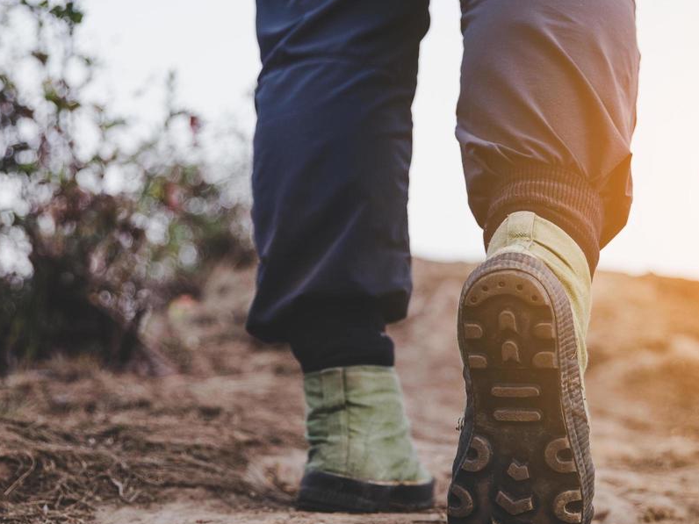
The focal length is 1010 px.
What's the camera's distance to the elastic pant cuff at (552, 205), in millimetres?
817 millimetres from the camera.
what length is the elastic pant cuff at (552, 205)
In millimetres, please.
Approximately 90 millimetres.
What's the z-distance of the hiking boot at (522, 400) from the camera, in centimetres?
That's 75.8 centimetres.
